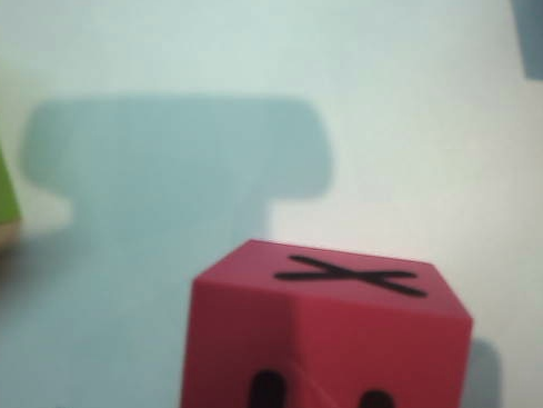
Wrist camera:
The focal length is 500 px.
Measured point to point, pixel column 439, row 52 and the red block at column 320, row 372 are 9cm apart.
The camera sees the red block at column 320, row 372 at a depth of 9cm.
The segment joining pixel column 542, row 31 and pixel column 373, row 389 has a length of 10cm.
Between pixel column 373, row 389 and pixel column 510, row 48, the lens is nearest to pixel column 373, row 389.
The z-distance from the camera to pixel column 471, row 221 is 13cm.
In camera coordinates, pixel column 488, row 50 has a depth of 13cm.
